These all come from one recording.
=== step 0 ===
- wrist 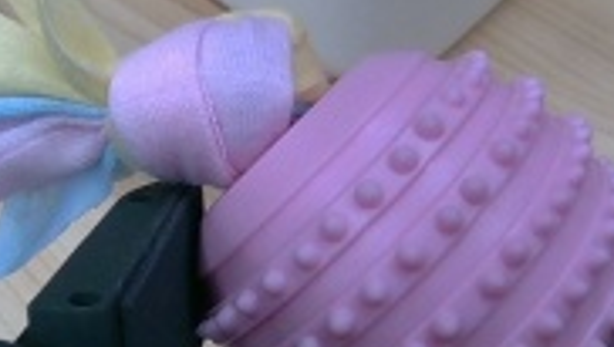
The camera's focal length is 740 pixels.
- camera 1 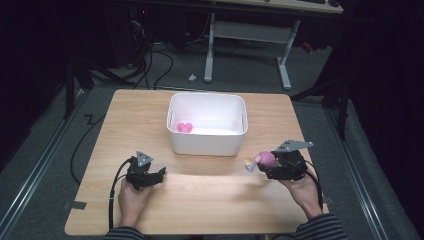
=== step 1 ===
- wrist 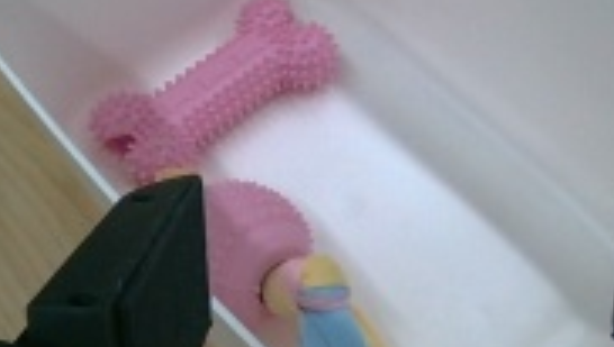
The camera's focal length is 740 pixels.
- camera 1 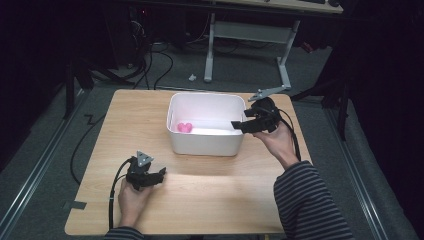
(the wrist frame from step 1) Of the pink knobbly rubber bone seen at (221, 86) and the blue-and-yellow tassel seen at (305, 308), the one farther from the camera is the pink knobbly rubber bone.
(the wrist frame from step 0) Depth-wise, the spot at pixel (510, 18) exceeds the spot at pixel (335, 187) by 0.188 metres.
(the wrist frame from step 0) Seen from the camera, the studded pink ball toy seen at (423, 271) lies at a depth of 0.074 metres.
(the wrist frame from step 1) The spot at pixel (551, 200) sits 0.322 metres from the camera.
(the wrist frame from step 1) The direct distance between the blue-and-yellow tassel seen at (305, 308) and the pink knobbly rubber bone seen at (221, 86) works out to 0.112 metres.
